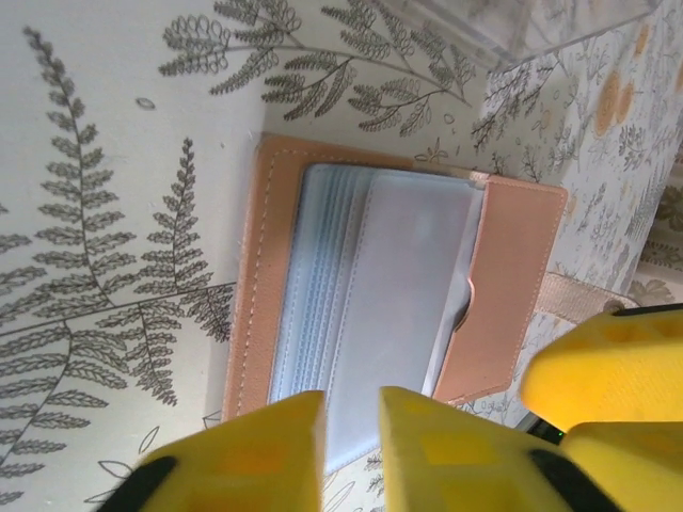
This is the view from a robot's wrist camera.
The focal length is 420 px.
Quick sanity check: is the sleeve at (395, 309) closer than 20 mm to the end effector tips?
=> Nope
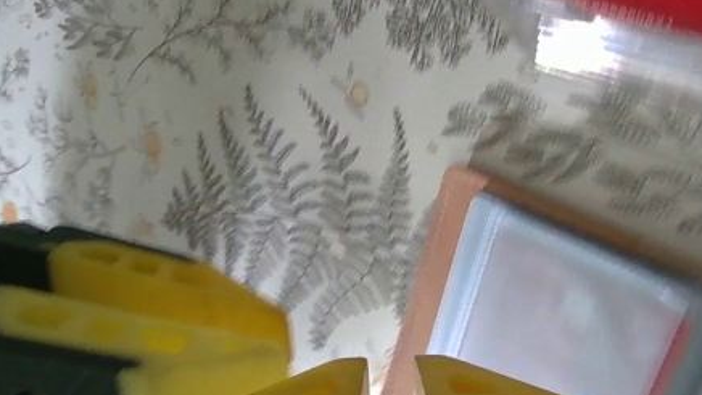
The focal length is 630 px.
Quick sanity check: is the thin red plastic credit card at (670, 374) closer than 40 mm to the end effector tips?
=> Nope
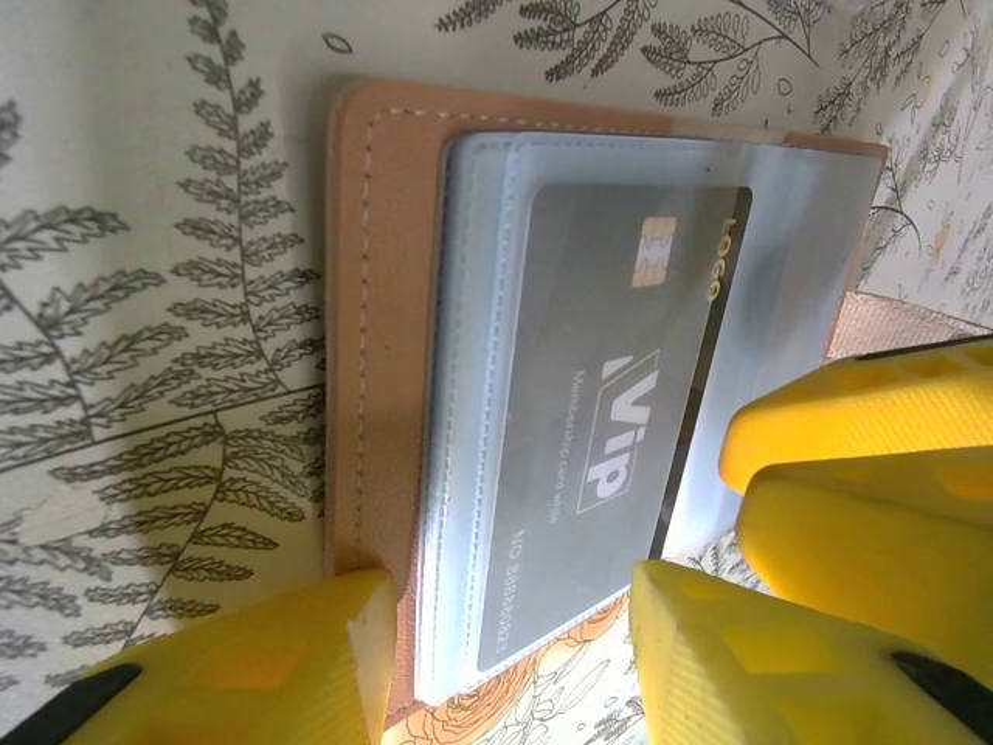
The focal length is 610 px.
Quick sanity check: is the grey VIP credit card at (621, 388) closer than 20 mm to the end effector tips?
=> Nope
